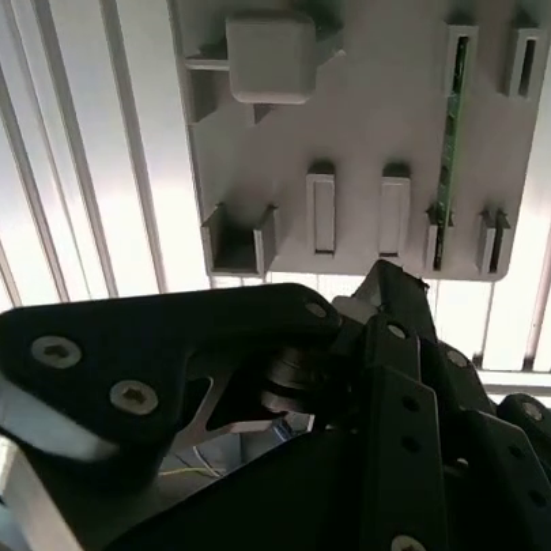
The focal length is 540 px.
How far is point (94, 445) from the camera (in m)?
0.07
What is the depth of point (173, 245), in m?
0.38
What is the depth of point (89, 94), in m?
0.33
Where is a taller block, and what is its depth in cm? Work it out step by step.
Location: (271, 56)
Opposite edges: (227, 61), (314, 61)
Size in the image = 314 − 227 = 87 px
Actual size ≈ 3.0 cm
Distance = focal length × actual size ÷ size in the image = 540 × 3.0 ÷ 87 = 18.6 cm
